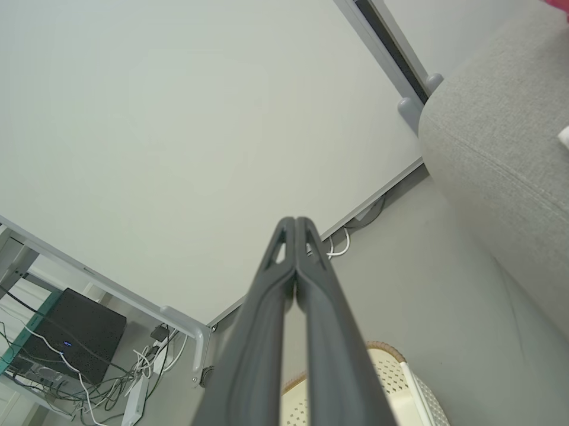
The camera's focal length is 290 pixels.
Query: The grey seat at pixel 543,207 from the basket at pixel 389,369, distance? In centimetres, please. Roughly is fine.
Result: 35
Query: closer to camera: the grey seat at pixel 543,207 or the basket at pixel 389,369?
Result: grey seat
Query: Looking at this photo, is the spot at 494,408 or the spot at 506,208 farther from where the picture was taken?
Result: spot at 494,408
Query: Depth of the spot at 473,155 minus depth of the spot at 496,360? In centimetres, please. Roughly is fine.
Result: -15
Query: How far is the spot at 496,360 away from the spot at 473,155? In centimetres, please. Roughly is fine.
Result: 36
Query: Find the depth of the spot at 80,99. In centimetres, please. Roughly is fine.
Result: 64
